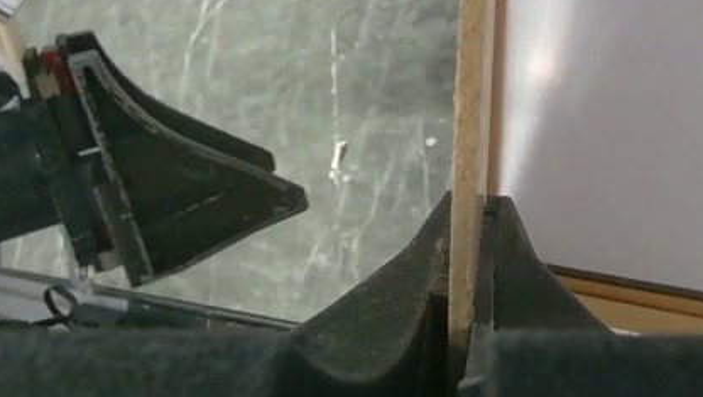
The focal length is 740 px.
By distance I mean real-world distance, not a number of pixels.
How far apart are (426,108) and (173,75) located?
273 mm

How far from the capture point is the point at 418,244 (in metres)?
0.113

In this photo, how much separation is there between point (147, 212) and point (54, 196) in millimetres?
36

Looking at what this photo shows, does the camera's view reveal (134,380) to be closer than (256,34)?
Yes

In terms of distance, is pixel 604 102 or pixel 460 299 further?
pixel 604 102

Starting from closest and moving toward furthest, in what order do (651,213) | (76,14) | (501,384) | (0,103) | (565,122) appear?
(501,384) < (0,103) < (651,213) < (565,122) < (76,14)

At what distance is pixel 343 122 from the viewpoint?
0.524 m

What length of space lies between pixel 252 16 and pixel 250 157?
0.193 m

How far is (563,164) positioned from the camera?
1.340 feet

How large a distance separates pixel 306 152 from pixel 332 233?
62mm

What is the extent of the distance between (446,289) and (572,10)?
342 mm

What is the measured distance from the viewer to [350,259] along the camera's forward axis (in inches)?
21.00

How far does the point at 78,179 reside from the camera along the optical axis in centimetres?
33.5

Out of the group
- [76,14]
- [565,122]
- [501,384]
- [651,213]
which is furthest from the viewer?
[76,14]

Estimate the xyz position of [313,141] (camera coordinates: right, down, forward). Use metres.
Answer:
(-0.025, -0.042, 0.548)

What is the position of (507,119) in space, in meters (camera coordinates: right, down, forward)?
(0.094, -0.047, 0.431)

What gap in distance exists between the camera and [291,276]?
0.578m

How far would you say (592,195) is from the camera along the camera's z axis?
15.67 inches

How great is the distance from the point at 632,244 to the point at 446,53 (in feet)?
0.547

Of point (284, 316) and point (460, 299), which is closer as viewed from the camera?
point (460, 299)

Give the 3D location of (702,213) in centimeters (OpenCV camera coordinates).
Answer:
(18.0, 1.0, 35.5)

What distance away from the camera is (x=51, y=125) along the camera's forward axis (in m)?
0.327

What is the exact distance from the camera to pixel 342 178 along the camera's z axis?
1.743 ft
